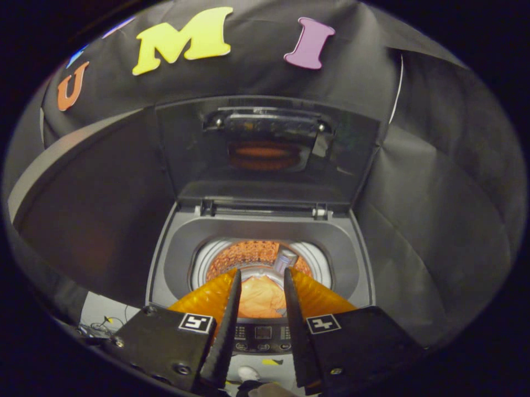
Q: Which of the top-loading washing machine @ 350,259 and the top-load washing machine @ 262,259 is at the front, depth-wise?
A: The top-loading washing machine.
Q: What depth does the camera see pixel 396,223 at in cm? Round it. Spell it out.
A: Fifty-three centimetres.
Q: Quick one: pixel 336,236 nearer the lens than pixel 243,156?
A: No.
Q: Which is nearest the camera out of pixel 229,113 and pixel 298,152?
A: Pixel 229,113.
